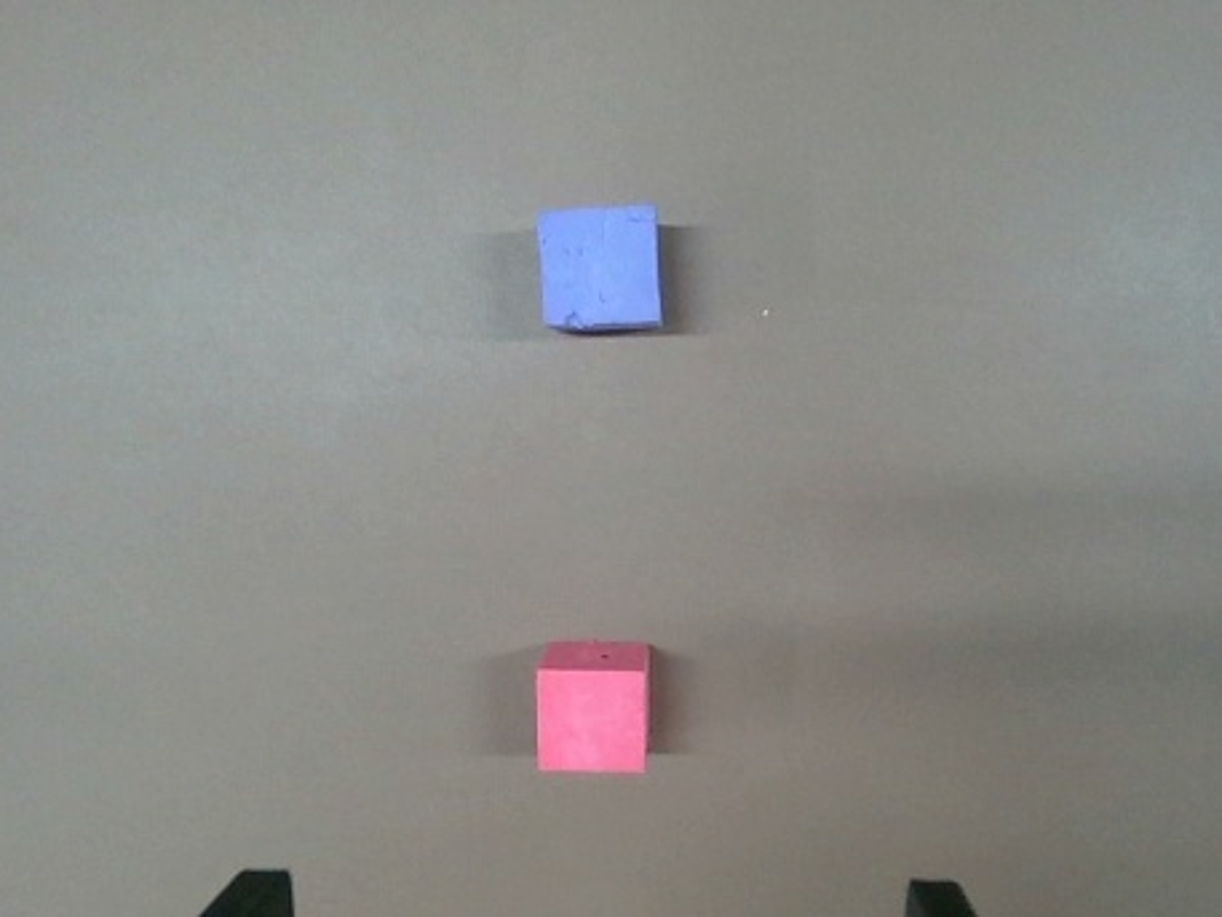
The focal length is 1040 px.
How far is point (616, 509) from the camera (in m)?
0.614
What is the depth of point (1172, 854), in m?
0.643
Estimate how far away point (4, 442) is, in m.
0.612
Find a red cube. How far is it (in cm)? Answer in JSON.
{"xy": [597, 709], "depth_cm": 57.3}
